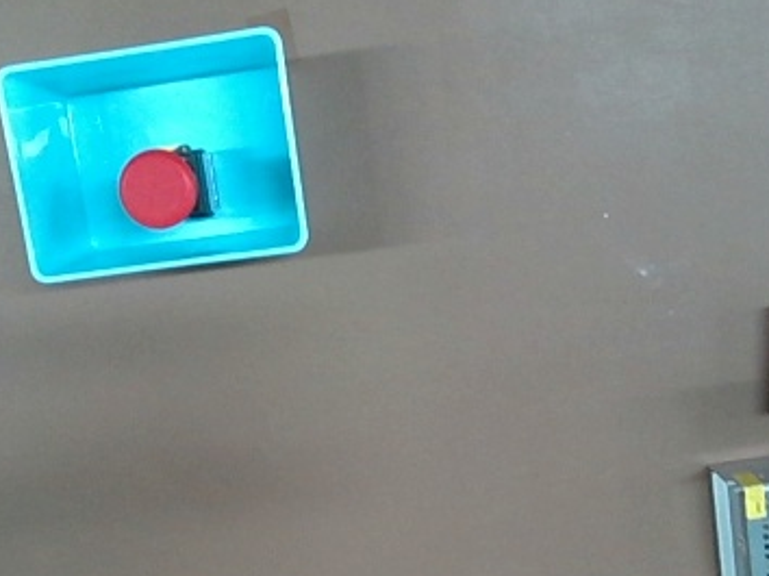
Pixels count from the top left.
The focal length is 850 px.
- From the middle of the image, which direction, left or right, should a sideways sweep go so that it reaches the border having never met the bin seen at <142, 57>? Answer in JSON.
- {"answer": "right"}
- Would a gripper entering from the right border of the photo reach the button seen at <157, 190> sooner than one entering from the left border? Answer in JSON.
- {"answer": "no"}
